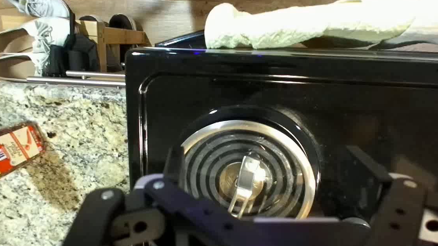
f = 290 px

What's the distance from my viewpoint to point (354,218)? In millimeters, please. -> About 363 mm.
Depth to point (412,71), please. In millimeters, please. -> Around 316 mm.
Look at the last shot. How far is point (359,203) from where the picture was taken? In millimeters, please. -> 141 mm.
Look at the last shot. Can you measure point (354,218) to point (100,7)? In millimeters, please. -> They're about 1268 mm apart.
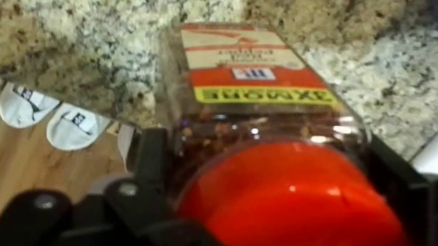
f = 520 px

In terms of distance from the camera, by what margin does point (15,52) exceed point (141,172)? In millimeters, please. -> About 195 mm.
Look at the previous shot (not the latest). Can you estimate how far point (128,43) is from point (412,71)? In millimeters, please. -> Just about 911 mm.
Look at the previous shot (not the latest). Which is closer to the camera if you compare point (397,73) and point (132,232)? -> Point (132,232) is closest.
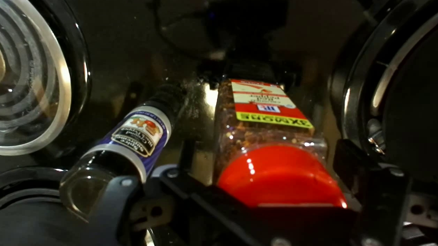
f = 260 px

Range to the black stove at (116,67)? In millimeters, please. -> 239 mm from the camera.
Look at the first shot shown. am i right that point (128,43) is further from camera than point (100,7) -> no
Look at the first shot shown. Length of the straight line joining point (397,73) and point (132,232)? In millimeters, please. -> I'd say 320 mm.
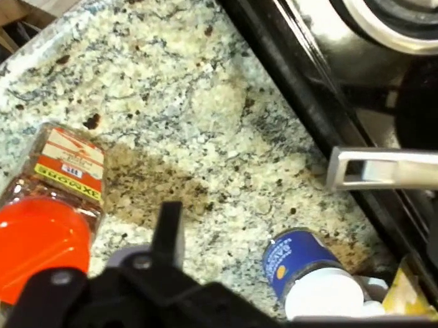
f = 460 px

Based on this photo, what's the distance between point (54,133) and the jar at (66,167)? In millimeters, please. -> Around 53 mm, point to point.
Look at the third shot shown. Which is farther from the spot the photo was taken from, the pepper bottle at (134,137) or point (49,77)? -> Probably point (49,77).
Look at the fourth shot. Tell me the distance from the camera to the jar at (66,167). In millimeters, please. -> 292 mm, roughly.
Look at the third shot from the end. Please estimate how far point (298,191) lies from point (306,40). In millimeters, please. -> Straight line: 259 mm.
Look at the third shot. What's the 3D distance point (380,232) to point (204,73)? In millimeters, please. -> It comes to 193 mm.
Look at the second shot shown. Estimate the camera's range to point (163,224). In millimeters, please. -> That's 102 mm.
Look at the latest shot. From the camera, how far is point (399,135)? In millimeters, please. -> 363 mm, roughly.
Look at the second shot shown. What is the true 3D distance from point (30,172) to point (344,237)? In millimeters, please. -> I'd say 1447 mm.
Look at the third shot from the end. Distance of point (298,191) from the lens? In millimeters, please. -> That's 115 mm.
